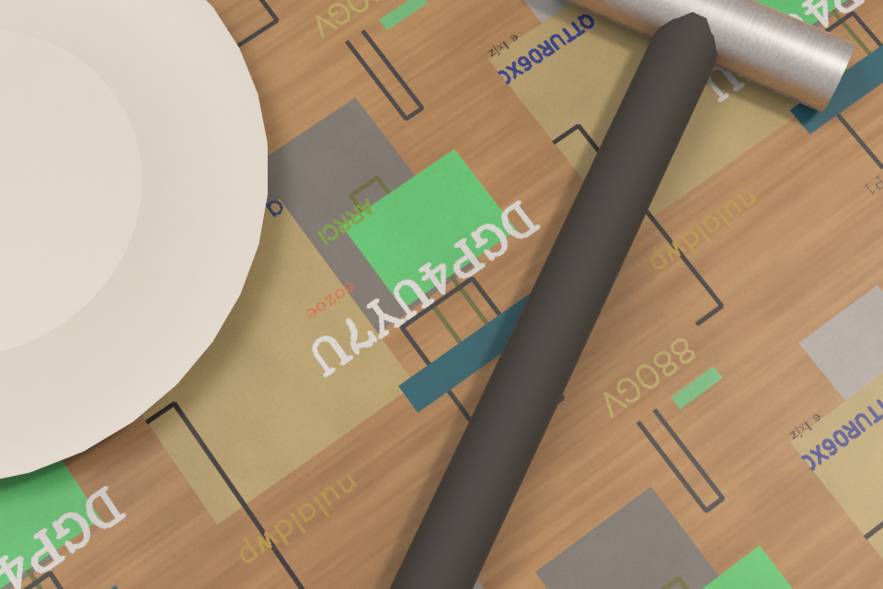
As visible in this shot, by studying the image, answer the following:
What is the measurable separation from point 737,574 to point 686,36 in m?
0.19

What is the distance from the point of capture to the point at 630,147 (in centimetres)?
53.5

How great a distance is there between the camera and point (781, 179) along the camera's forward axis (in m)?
0.56

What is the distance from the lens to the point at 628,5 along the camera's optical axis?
0.55 meters

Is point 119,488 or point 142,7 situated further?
point 142,7

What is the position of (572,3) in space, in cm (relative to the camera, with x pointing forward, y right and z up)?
(56.8, 4.9, 10.8)

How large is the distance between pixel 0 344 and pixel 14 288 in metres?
0.02

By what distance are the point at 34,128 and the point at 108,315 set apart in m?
0.08

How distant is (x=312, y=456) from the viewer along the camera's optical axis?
0.53 meters

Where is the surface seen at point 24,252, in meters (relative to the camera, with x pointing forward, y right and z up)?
(0.546, -0.149, 0.015)

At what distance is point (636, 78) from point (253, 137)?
0.456 feet

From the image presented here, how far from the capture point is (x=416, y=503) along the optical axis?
528 millimetres

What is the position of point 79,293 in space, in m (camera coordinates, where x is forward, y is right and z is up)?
(0.542, -0.128, 0.000)

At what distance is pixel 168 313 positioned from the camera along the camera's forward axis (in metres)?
0.53

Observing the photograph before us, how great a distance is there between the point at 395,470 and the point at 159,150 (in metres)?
0.14

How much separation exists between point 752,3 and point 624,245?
0.337ft

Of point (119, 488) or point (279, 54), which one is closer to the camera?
point (119, 488)

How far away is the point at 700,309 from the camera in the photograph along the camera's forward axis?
546 millimetres

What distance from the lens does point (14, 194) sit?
1.810ft

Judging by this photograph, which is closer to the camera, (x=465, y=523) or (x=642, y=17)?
(x=465, y=523)

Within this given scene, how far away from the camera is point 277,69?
1.869ft
